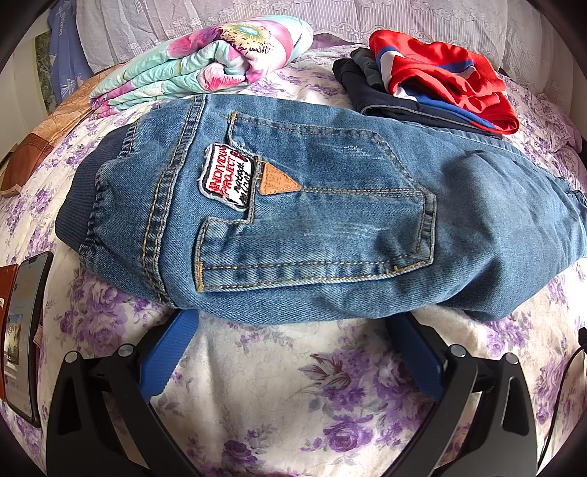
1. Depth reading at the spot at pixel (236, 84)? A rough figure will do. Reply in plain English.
As far as I can tell, the spot at pixel (236, 84) is 26 cm from the camera.
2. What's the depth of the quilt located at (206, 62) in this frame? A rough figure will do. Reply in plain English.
The scene depth at the quilt located at (206, 62) is 23 cm.
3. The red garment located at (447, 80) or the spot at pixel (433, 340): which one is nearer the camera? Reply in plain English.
Of the red garment located at (447, 80) and the spot at pixel (433, 340), the one in front from the camera's view is the spot at pixel (433, 340).
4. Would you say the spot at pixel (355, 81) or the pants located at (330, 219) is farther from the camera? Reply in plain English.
Between the spot at pixel (355, 81) and the pants located at (330, 219), the more distant from the lens is the spot at pixel (355, 81).
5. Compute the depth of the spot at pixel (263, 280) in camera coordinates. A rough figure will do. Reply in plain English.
The estimated depth of the spot at pixel (263, 280) from the camera is 8 cm.
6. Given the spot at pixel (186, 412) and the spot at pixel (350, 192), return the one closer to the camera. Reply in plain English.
Measured from the camera, the closer of the spot at pixel (186, 412) and the spot at pixel (350, 192) is the spot at pixel (186, 412).
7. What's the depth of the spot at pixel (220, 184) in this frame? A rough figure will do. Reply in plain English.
Looking through the camera, the spot at pixel (220, 184) is about 10 cm away.
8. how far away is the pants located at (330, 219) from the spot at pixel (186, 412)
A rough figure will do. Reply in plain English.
Between the spot at pixel (186, 412) and the pants located at (330, 219), the distance is 11 cm.
